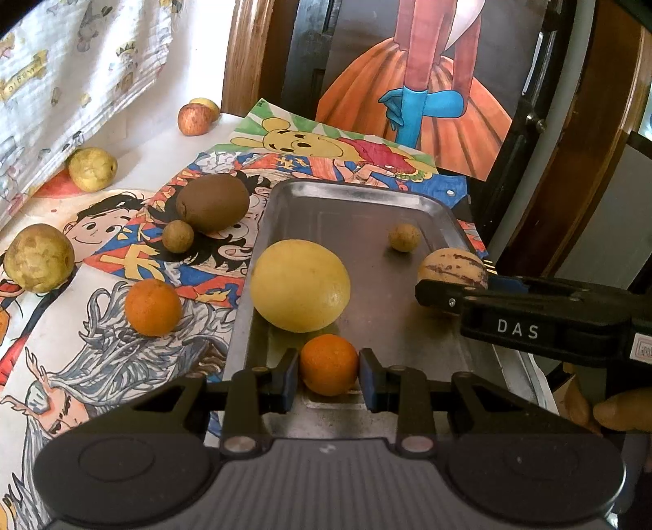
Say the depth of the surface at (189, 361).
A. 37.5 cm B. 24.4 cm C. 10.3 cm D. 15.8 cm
D. 15.8 cm

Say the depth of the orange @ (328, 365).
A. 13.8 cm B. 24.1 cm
A. 13.8 cm

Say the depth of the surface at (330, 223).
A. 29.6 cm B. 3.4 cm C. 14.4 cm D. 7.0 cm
A. 29.6 cm

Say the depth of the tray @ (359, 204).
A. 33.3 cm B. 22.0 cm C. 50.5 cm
A. 33.3 cm

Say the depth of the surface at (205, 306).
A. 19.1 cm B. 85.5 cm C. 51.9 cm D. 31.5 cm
A. 19.1 cm

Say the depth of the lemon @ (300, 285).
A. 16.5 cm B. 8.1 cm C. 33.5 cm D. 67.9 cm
A. 16.5 cm

